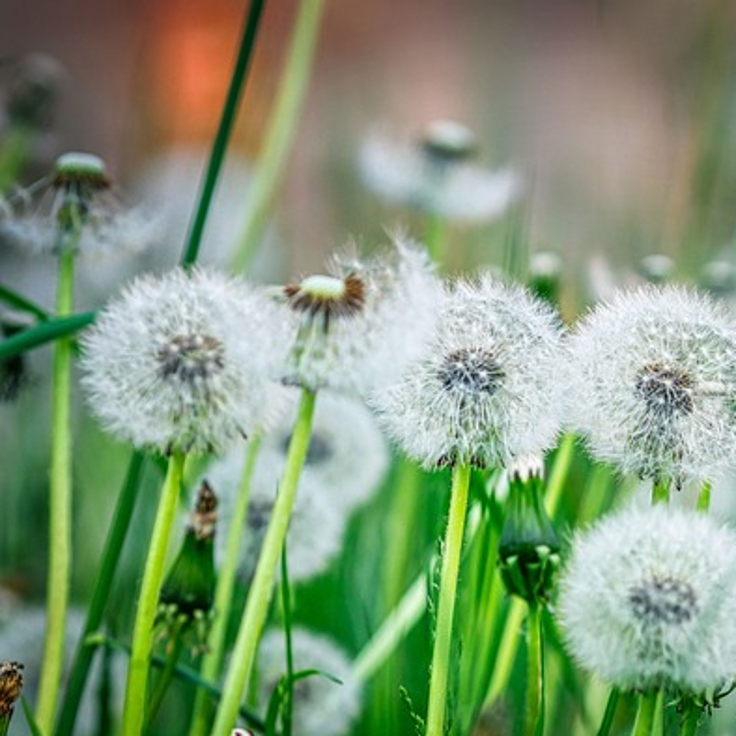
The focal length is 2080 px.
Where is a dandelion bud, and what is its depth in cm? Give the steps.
Location: (529, 542)
Endpoints: (525, 475), (531, 602)
Size in the image = sqrt((531 - 525)**2 + (602 - 475)**2) = 127 px
Actual size ~ 2.4 cm
Depth = focal length * actual size / size in the image = 2080 * 2.4 / 127 = 39.3 cm
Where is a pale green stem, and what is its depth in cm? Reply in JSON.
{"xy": [56, 514], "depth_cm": 42.9}
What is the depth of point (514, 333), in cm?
39.4
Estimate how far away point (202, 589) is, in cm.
41.2
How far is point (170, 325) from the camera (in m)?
0.402
